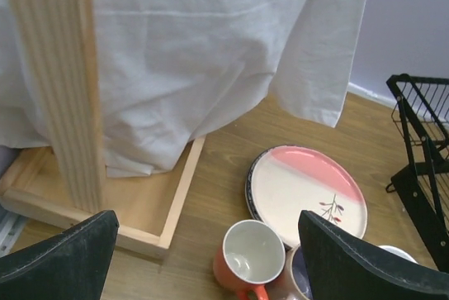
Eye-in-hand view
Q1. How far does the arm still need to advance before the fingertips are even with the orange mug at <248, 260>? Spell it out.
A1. One hundred thirty-three millimetres.

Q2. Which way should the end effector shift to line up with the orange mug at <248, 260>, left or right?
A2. Right.

